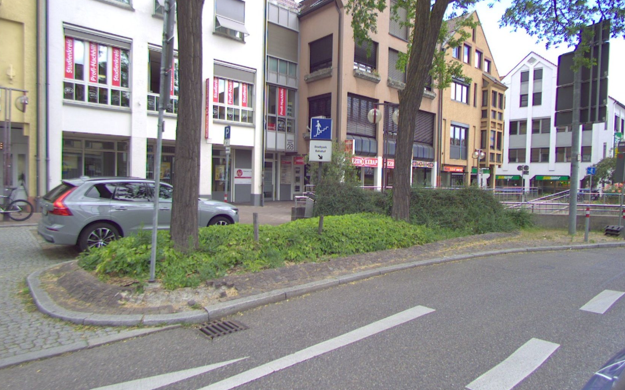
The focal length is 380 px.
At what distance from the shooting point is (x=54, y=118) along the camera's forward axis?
14.1m

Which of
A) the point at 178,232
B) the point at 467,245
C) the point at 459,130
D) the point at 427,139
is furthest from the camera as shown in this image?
the point at 459,130

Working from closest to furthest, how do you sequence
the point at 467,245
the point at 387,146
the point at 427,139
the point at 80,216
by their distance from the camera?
the point at 80,216 < the point at 467,245 < the point at 387,146 < the point at 427,139

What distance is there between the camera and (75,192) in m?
7.65

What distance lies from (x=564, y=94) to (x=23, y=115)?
18852mm

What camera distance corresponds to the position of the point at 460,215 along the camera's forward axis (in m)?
11.8

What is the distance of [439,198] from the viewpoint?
41.1 feet

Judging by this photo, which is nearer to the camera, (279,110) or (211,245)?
(211,245)

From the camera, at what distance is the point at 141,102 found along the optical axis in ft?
52.9

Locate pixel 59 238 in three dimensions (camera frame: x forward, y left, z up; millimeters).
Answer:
(7432, 5049, -838)

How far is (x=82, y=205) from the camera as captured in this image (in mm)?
7642

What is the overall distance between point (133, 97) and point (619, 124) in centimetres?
4904

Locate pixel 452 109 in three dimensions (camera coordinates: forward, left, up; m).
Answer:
(28.63, -10.63, 6.28)

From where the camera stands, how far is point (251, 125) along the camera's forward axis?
65.3 ft

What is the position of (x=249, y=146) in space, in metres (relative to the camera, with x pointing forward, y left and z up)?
(21.22, 3.56, 2.63)

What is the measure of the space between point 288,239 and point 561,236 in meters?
8.70

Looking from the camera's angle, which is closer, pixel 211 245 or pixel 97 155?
pixel 211 245

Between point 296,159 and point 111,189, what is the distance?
53.7 ft

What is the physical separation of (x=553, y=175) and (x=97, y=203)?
4865 cm

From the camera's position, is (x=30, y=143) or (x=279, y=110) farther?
(x=279, y=110)

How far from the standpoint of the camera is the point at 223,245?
6299 mm

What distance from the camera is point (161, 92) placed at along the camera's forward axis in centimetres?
495

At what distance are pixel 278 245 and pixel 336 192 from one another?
5.80 metres
